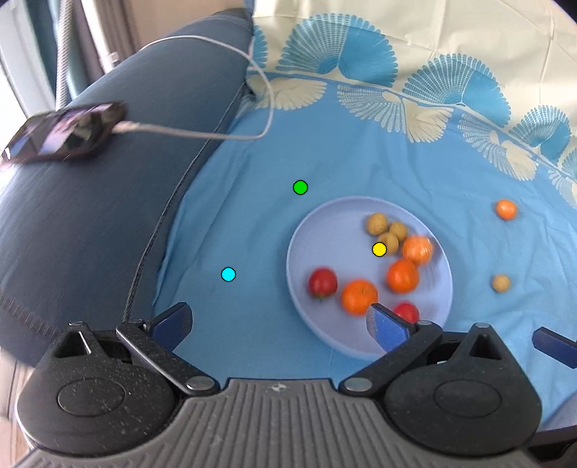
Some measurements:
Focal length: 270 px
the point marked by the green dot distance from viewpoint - 35.1 cm.
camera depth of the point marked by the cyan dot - 28.4 cm.
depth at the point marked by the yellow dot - 29.2 cm.
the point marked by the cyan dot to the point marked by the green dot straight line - 15.1 cm.
